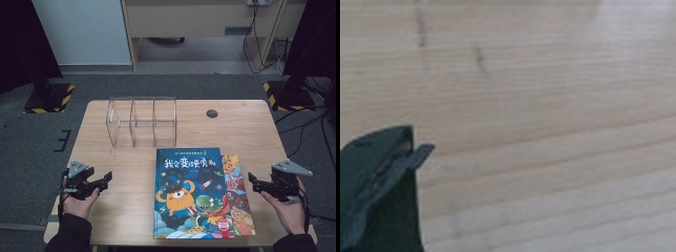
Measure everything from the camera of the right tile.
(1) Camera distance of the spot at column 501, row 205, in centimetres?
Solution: roughly 18.4 centimetres
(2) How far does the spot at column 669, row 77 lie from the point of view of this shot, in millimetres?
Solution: roughly 228 millimetres
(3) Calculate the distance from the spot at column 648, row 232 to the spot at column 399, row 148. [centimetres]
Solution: roughly 11.5 centimetres
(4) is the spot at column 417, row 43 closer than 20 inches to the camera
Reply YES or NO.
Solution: YES
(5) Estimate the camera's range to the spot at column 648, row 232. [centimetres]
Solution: roughly 18.3 centimetres
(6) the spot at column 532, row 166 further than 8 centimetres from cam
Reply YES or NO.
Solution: YES
